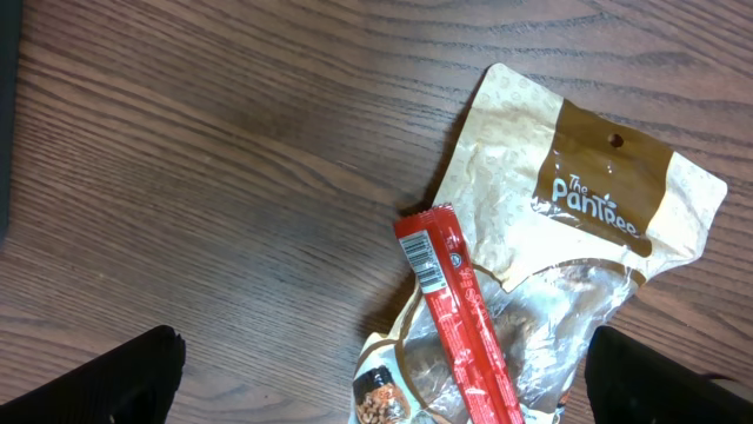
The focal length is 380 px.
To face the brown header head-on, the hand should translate 0.12 m to the right and 0.00 m up.
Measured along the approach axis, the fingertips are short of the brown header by 0.11 m.
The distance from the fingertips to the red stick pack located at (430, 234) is 0.11 m.
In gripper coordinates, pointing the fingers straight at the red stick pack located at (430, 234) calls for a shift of 0.03 m to the right and 0.03 m down.
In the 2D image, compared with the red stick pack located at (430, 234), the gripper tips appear lower.
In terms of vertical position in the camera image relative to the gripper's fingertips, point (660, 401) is further down.
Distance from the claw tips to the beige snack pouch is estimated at 0.15 m.
